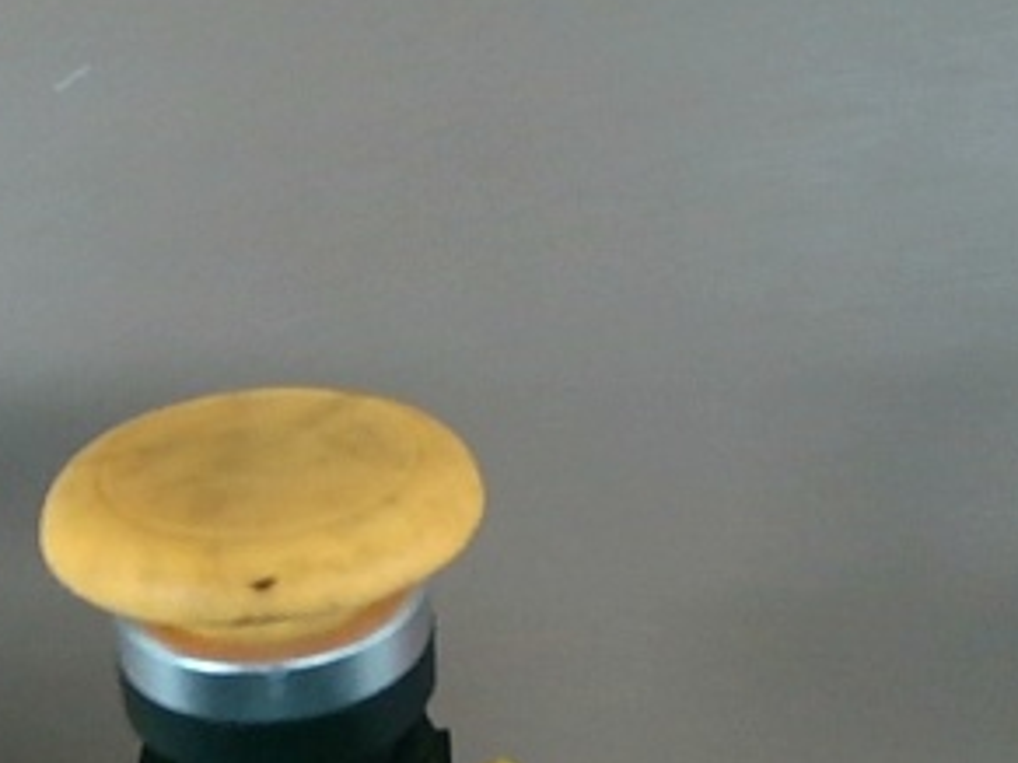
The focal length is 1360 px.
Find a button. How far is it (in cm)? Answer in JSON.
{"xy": [274, 621], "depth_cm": 11.9}
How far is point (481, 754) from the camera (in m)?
0.327
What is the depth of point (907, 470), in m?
0.312
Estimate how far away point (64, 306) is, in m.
0.323
